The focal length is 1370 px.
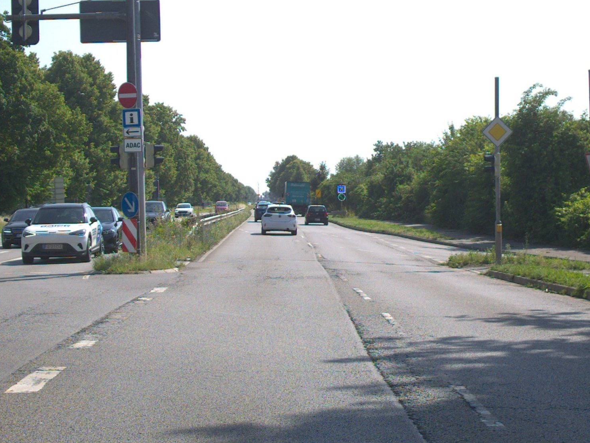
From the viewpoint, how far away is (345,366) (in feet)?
40.4

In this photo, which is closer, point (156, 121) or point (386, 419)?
point (386, 419)

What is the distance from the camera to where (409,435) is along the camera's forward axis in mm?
8709

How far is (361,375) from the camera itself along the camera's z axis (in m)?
11.7

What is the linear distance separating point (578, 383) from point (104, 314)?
832cm

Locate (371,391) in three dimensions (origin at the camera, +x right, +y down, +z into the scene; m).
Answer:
(0.59, 1.30, 10.57)

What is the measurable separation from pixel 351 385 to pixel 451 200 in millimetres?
68141

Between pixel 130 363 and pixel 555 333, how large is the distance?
5140mm

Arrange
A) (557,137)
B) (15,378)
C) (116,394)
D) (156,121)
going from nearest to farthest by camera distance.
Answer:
(116,394)
(15,378)
(156,121)
(557,137)

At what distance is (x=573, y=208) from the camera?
55.8 metres

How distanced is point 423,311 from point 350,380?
6.94 metres

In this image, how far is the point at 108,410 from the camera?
383 inches

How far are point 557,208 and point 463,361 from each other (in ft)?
152

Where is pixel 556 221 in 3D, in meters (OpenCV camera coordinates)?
(10.99, 0.02, 57.64)

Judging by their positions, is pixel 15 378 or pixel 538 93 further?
pixel 538 93

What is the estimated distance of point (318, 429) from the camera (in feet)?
29.4

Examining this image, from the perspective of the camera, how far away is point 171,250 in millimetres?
36267

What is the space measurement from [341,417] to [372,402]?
0.70 meters

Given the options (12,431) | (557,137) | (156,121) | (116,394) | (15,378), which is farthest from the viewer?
(557,137)

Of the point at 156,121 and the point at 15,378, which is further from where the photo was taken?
the point at 156,121

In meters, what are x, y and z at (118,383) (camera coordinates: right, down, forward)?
(-1.44, 1.31, 11.11)

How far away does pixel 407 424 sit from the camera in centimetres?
914

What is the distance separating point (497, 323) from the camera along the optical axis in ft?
54.0
